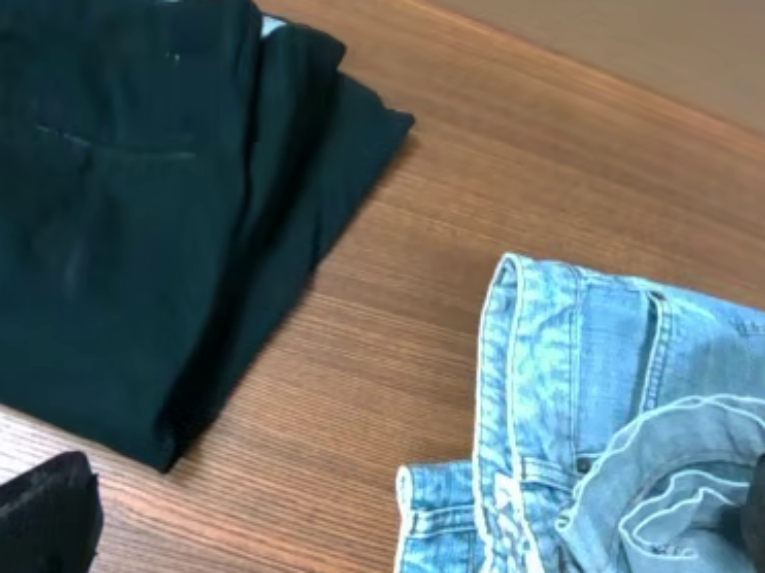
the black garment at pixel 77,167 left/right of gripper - left
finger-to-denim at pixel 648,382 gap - 0.293 meters
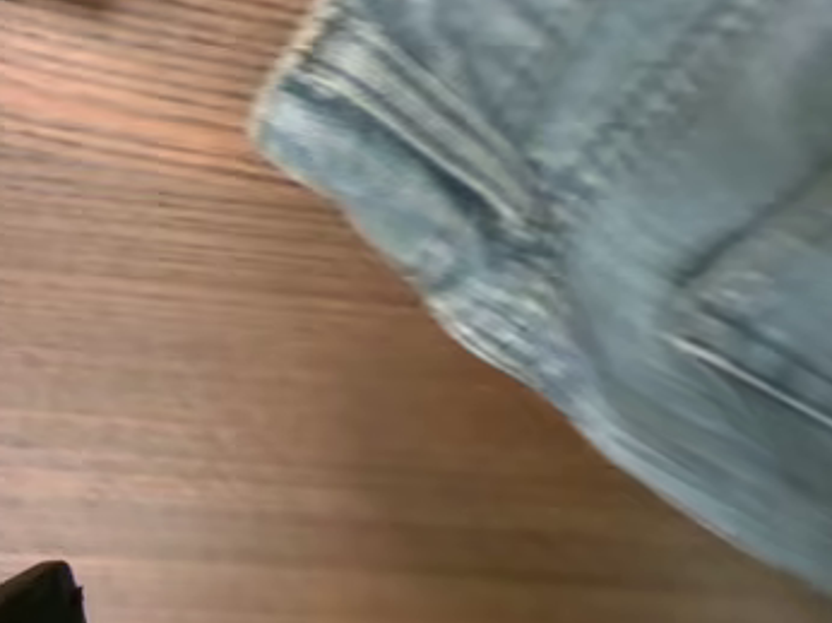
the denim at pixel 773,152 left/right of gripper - right
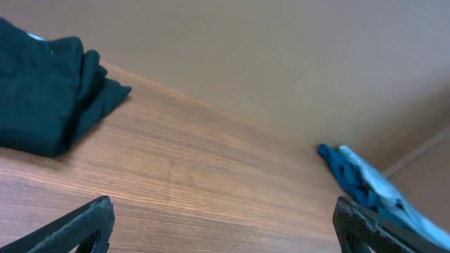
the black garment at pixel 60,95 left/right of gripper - left
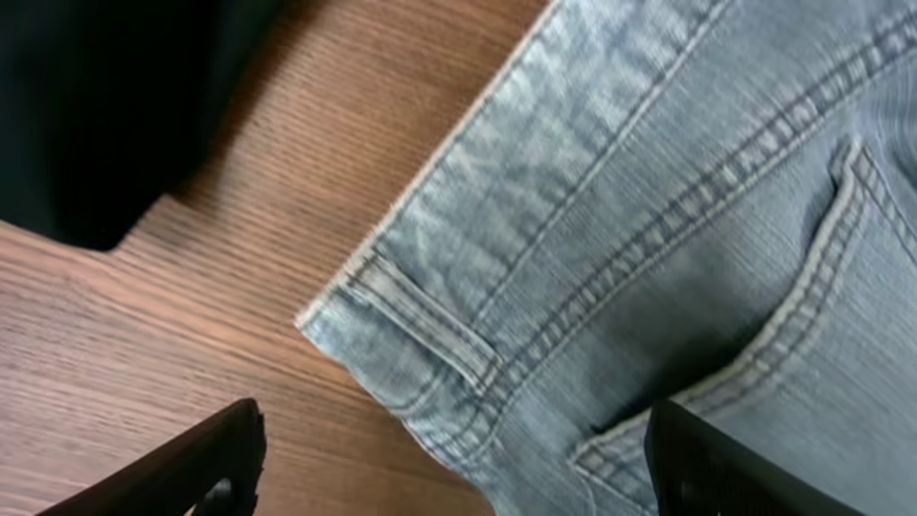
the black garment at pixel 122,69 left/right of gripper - left
